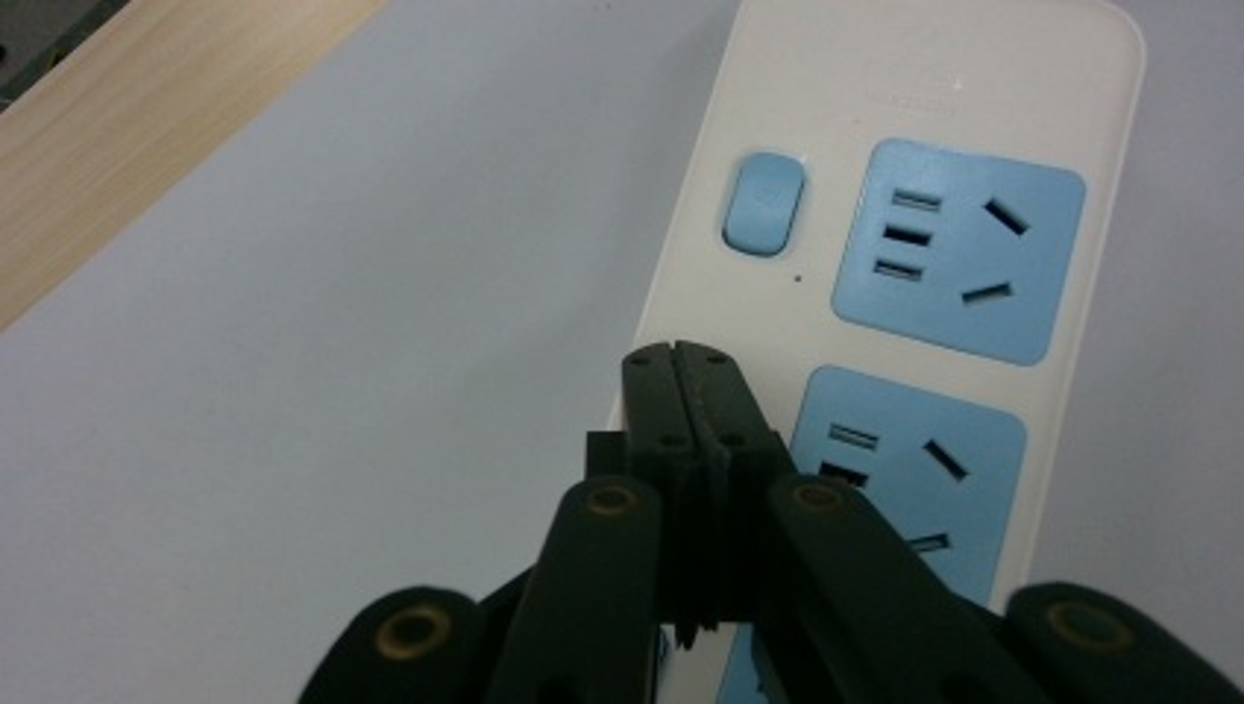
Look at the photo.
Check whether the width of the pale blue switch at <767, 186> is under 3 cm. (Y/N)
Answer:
Y
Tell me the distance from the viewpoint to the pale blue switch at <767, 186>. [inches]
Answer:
About 4.5 in.
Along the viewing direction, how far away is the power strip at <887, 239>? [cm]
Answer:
Approximately 11.0 cm.
